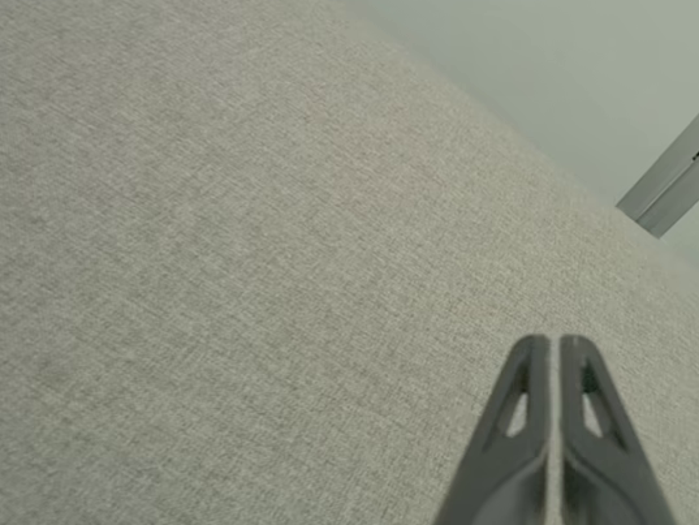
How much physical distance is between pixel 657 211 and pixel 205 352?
663mm

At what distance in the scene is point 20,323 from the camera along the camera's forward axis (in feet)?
0.644

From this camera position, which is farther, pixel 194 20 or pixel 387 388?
pixel 194 20

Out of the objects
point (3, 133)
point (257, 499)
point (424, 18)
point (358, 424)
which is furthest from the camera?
point (424, 18)

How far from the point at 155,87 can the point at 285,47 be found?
0.092 m

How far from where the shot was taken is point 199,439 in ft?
0.619

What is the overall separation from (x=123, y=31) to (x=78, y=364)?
172mm

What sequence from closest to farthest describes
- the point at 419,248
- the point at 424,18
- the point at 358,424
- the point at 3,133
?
the point at 358,424, the point at 3,133, the point at 419,248, the point at 424,18

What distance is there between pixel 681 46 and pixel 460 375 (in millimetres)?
563

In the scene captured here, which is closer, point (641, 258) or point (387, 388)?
point (387, 388)

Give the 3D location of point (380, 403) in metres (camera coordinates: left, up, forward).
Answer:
(-0.010, -0.047, 0.215)

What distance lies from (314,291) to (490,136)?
208mm

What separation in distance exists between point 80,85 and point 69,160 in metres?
0.044

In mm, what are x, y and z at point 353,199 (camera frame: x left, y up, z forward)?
(-3, 26, 284)

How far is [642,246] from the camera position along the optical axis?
15.24 inches

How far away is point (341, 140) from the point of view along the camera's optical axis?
0.313 meters

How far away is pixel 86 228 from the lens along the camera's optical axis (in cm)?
22.6

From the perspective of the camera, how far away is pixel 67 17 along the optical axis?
0.302m

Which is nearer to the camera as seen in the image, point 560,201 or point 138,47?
point 138,47

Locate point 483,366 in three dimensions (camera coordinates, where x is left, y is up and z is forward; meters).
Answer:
(-0.051, -0.041, 0.244)

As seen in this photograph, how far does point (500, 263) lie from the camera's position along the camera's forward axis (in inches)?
11.62

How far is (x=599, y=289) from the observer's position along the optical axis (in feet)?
1.049

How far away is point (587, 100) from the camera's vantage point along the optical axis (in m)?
0.692
